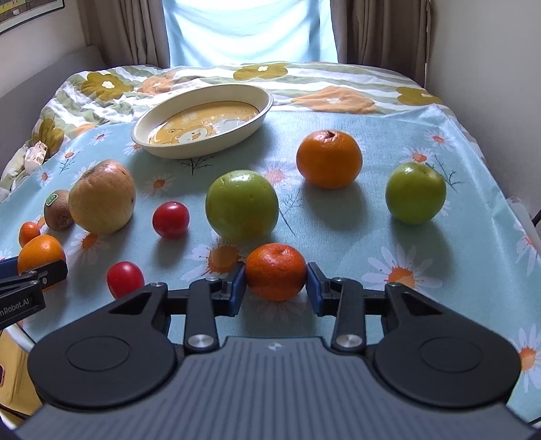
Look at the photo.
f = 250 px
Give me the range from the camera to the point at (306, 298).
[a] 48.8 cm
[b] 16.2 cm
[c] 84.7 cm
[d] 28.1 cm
b
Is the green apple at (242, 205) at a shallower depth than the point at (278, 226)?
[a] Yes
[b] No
a
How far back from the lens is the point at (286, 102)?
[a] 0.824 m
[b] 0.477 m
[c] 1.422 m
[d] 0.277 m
a
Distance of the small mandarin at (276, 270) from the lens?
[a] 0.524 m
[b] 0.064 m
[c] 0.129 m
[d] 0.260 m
c
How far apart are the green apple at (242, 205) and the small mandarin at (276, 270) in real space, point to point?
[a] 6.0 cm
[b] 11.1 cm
a
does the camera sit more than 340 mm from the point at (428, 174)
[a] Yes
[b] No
b
